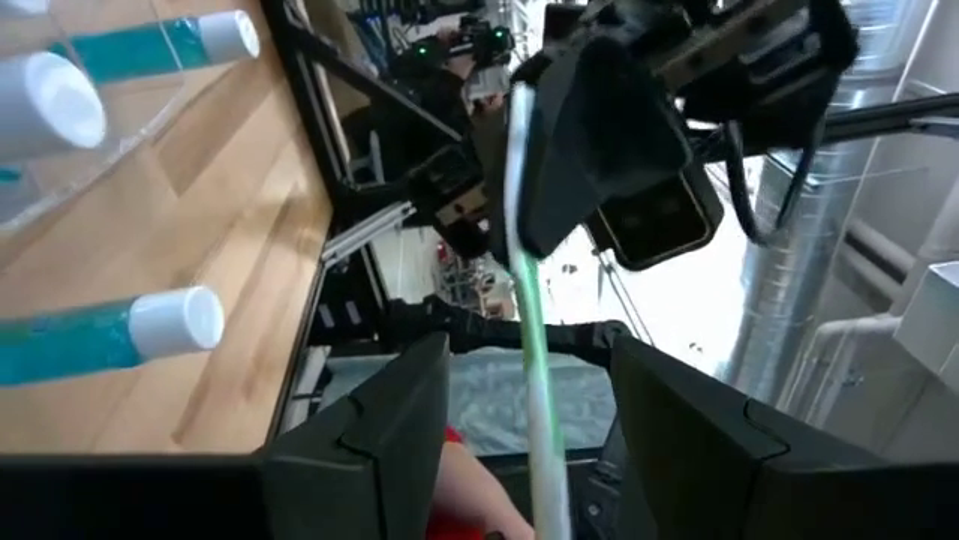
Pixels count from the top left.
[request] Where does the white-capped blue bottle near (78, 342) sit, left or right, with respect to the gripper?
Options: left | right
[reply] left
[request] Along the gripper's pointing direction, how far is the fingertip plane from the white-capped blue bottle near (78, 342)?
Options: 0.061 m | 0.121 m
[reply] 0.061 m
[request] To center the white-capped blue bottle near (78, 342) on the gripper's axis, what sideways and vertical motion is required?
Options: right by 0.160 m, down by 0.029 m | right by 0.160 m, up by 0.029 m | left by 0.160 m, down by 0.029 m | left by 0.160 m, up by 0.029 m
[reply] left by 0.160 m, down by 0.029 m
